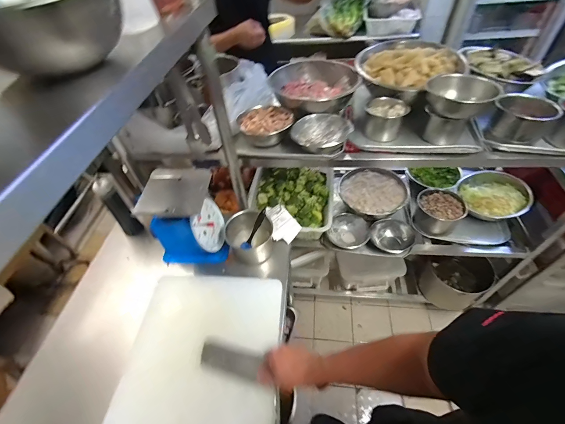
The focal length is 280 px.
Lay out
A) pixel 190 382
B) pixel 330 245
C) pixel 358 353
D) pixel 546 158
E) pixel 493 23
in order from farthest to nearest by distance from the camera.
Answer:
pixel 493 23 > pixel 330 245 > pixel 546 158 > pixel 190 382 > pixel 358 353

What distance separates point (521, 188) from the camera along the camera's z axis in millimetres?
1082

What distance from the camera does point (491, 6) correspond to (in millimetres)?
1678

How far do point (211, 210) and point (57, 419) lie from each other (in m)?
0.606

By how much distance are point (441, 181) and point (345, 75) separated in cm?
69.6

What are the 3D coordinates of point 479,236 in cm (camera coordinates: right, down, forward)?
(75.8, 9.4, 107.2)

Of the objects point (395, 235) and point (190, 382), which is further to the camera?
point (395, 235)

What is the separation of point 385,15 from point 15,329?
2740mm

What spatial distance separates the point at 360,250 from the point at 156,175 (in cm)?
74.7

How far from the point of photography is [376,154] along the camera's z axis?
779mm

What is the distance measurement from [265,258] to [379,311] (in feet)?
3.026

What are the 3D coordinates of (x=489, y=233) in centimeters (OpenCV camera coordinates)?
(79.1, 8.1, 106.2)

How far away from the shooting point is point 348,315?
1471mm

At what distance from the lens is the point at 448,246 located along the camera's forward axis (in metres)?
1.068

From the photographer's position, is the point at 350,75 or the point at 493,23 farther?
the point at 493,23

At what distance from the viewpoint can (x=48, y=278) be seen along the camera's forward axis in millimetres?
1690

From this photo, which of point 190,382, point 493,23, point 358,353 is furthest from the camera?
point 493,23

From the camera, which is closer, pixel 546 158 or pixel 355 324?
pixel 546 158

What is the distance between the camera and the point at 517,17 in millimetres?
1718

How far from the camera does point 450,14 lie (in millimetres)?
1678

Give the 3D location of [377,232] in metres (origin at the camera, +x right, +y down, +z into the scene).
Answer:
(0.367, 0.079, 1.075)

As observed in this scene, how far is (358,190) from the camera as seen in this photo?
114.6cm

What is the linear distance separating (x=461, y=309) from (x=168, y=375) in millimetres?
1294
